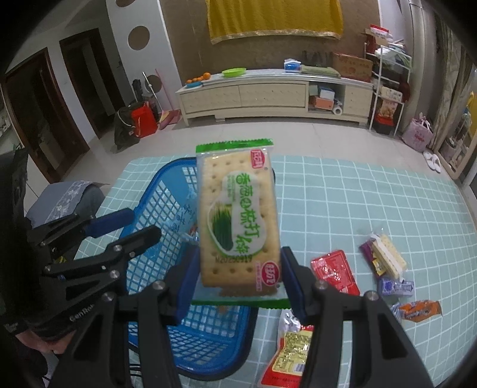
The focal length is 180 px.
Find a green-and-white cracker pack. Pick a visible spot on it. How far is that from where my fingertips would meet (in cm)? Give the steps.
Where the fingertips would meet: pixel (241, 252), depth ≈ 12.9 cm
Green-and-white cracker pack: pixel (238, 224), depth ≈ 11.6 cm
Forward = object depth - fingertip depth = 11.6 - 12.9 = -1.3 cm
Right of the fingertips ≈ -0.2 cm
Down from the fingertips ≈ -2.3 cm
Straight-line distance = √(forward² + right² + down²) = √((-1.3)² + (-0.2)² + (-2.3)²) = 2.6 cm
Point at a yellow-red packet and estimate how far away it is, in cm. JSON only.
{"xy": [289, 352], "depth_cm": 16.7}
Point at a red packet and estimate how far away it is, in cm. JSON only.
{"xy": [334, 272], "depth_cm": 22.6}
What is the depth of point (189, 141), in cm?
134.3
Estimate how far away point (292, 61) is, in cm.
102.8
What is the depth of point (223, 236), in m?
0.114
